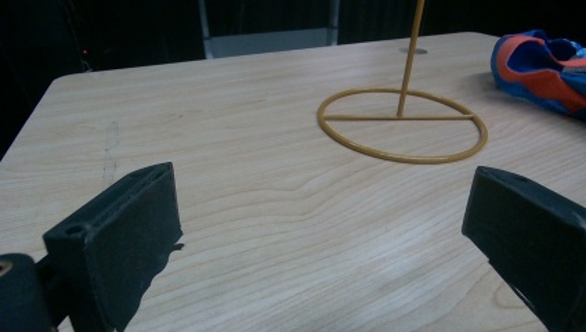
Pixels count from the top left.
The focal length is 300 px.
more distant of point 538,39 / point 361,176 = point 538,39
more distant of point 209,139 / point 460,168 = point 209,139
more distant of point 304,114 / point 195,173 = point 304,114
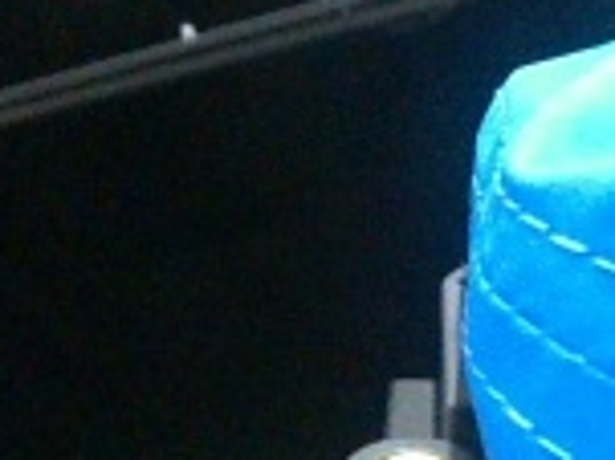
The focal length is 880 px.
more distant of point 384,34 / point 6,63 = point 6,63
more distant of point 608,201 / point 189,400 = point 189,400
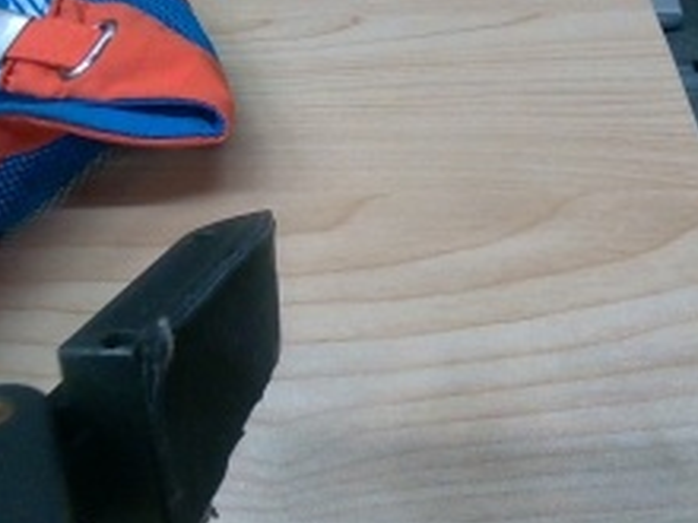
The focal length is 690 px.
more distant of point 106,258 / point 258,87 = point 258,87
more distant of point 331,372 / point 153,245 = point 153,245
